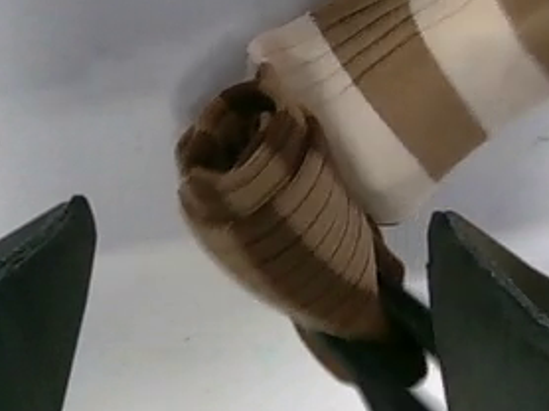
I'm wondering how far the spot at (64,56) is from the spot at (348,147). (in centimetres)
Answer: approx. 7.8 cm
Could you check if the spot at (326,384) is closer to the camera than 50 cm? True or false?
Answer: true
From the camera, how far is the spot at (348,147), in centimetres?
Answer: approx. 20.7 cm
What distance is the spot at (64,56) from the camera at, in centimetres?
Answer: approx. 17.2 cm
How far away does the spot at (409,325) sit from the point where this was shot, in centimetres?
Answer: approx. 19.7 cm
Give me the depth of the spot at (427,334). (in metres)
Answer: approx. 0.194 m
